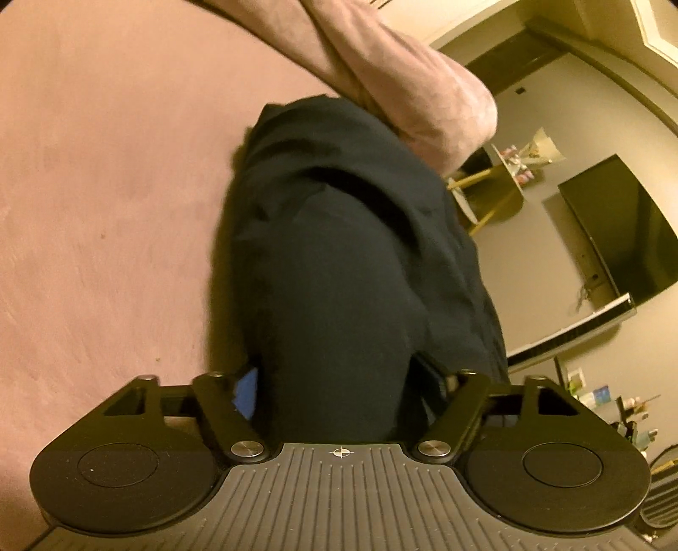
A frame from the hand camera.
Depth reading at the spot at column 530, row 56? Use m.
It's 2.217 m away.
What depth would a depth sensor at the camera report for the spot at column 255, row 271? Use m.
The depth is 0.148 m.
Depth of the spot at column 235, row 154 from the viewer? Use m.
0.257 m or so.
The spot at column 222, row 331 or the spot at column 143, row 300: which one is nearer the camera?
I'd say the spot at column 143, row 300.
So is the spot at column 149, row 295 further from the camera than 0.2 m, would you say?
no
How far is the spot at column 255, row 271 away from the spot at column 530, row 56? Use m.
Roughly 3.726 m in a straight line.
